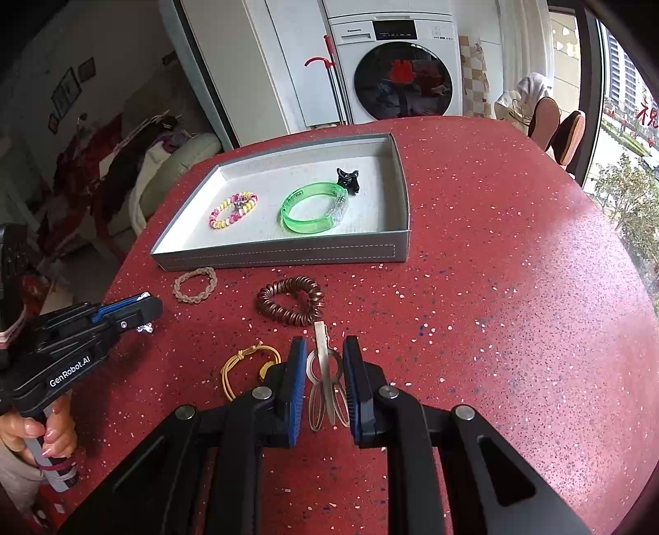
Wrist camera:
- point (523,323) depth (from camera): 14.9 centimetres.
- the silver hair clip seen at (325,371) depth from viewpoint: 11.6 centimetres.
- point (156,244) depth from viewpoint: 26.8 centimetres.
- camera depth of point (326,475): 12.5 centimetres.
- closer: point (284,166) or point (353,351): Point (353,351).
